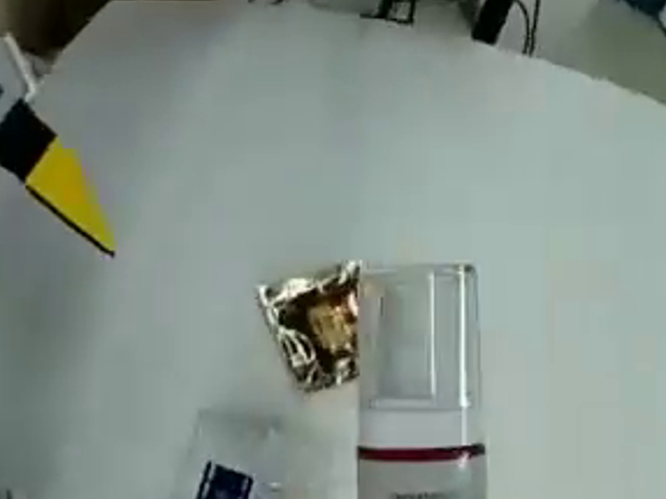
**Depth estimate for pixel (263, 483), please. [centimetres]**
Its depth is about 19.4 cm.

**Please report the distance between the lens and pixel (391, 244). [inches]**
11.0 in.

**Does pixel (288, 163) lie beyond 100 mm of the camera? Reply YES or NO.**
YES

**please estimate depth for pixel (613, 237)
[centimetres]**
Somewhere near 31.1 cm.

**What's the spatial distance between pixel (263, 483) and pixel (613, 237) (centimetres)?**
About 28.4 cm, straight-line.

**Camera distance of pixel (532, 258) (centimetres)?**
28.8 cm from the camera.

